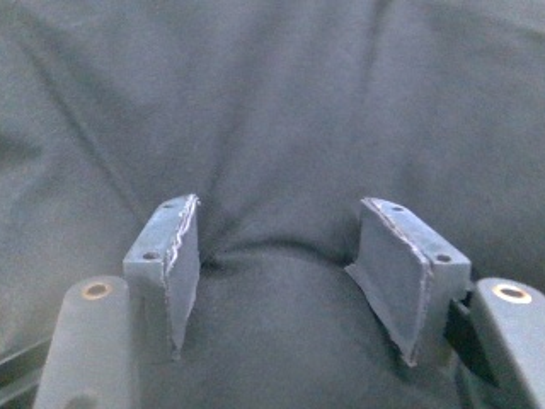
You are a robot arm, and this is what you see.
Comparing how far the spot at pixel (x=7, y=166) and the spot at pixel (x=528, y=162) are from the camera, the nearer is the spot at pixel (x=7, y=166).
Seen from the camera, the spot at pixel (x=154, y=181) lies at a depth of 5.0 inches.
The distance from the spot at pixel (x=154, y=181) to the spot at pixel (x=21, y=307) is 2.2 inches.
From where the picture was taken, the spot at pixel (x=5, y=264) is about 3.7 inches away.
